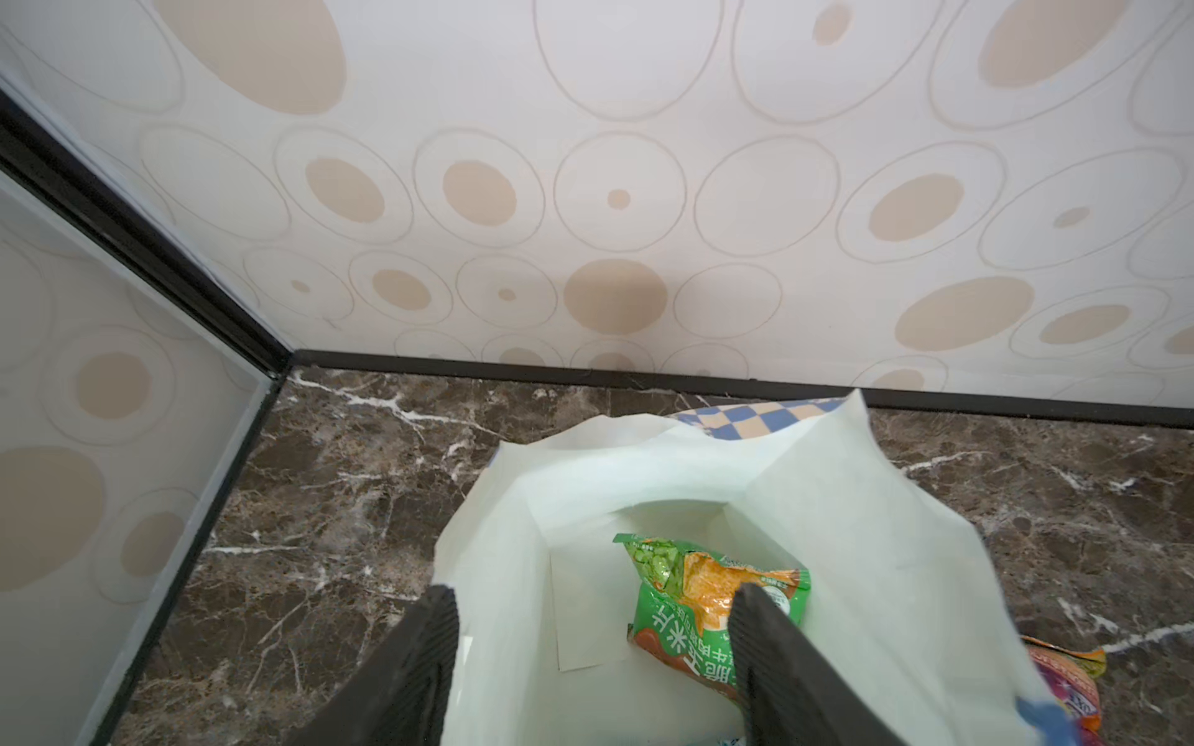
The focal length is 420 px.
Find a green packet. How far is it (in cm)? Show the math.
Pixel: (694, 579)
Edges: (688, 674), (714, 552)
Size in pixels = sqrt((714 - 688)^2 + (674 - 552)^2) = 125 px
Actual size: about 8.9 cm
Depth = focal length * actual size / size in pixels = 420 * 8.9 / 125 = 29.9 cm
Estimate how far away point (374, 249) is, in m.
0.391
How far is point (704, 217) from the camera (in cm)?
33.5
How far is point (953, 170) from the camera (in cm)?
28.5
